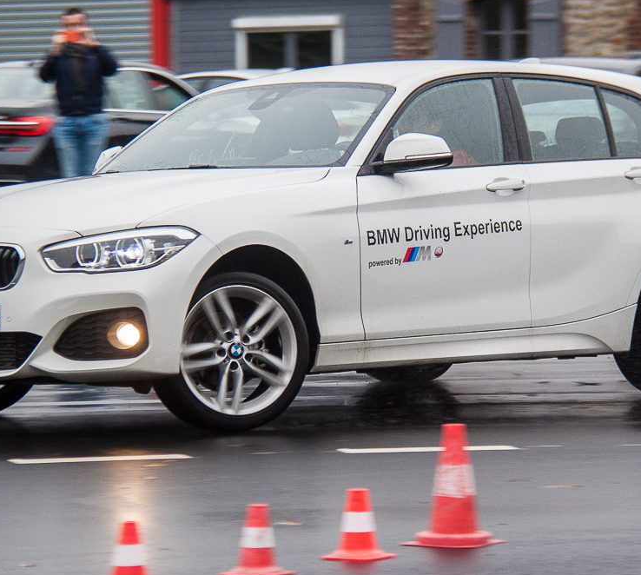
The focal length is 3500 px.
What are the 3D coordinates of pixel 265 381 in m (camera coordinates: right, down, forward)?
(-0.24, 0.41, 15.26)

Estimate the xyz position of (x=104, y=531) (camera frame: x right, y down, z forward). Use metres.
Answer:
(-0.69, 0.78, 11.20)

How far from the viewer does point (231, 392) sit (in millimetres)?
15097

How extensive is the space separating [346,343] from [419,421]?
93 centimetres

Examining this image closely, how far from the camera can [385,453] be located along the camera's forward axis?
14295 mm

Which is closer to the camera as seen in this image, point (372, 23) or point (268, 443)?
point (268, 443)

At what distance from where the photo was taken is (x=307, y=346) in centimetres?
1521

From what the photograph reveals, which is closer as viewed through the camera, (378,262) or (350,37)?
(378,262)

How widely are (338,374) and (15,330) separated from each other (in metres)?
6.47

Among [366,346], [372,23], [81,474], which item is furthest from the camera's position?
[372,23]

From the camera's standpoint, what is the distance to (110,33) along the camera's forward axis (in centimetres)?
5152

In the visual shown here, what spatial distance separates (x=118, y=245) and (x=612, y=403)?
420cm

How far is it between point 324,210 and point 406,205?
639mm

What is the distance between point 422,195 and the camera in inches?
627

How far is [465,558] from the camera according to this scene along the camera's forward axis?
34.3 ft

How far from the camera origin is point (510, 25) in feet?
161

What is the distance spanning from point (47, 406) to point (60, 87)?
831 centimetres

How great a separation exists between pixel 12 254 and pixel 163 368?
796mm

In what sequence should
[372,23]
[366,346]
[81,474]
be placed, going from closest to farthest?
1. [81,474]
2. [366,346]
3. [372,23]

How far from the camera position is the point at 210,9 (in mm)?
51026

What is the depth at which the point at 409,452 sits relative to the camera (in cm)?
1438

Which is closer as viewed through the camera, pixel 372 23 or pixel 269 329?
pixel 269 329

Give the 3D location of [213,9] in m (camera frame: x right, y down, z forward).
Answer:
(-1.56, -4.06, 51.03)
